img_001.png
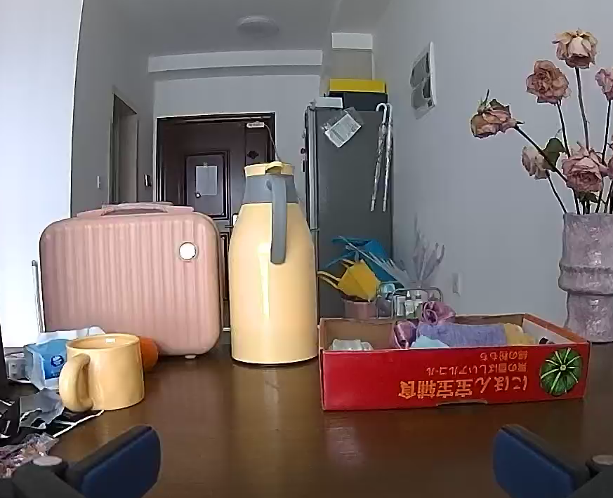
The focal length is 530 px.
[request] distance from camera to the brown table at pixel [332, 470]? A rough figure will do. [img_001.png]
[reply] Around 42 cm.
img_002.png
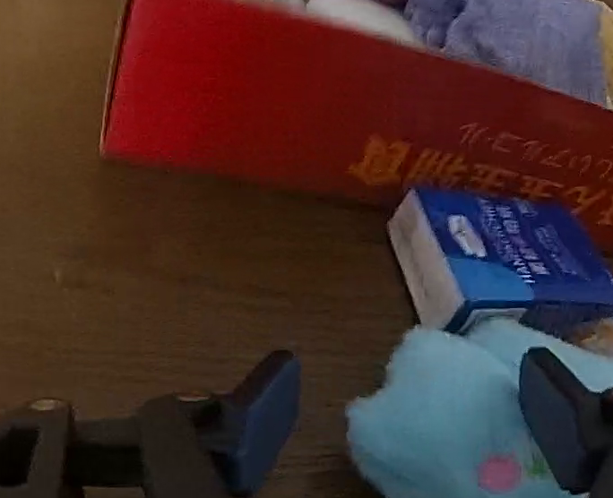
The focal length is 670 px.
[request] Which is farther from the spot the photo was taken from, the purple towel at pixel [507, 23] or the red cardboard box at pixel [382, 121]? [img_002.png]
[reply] That's the purple towel.
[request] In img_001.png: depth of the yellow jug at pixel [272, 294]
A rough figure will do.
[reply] It's roughly 78 cm from the lens.
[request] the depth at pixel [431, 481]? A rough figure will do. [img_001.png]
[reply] 39 cm or so.
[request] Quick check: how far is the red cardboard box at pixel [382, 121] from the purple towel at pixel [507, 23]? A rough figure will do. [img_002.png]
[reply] Roughly 14 cm.
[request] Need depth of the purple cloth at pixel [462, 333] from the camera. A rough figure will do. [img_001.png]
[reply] Around 68 cm.
